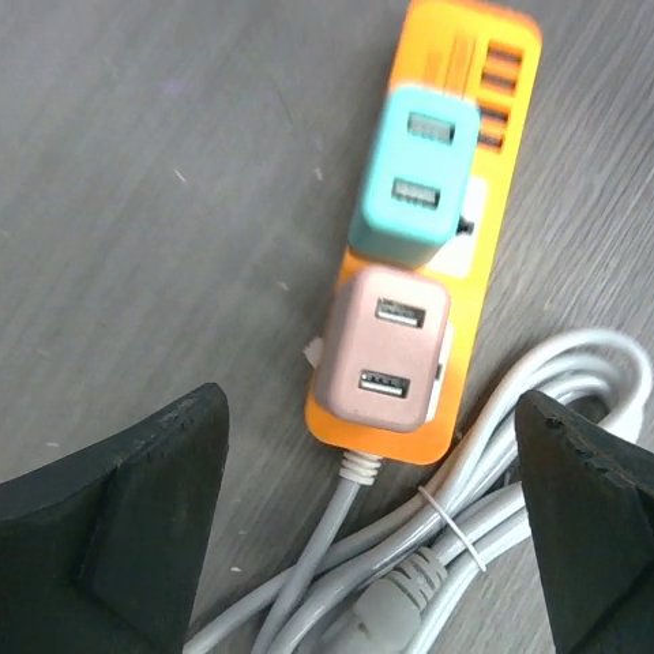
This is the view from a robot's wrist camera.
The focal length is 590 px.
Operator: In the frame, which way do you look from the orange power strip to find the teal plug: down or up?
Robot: down
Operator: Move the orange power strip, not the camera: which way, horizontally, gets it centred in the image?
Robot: left
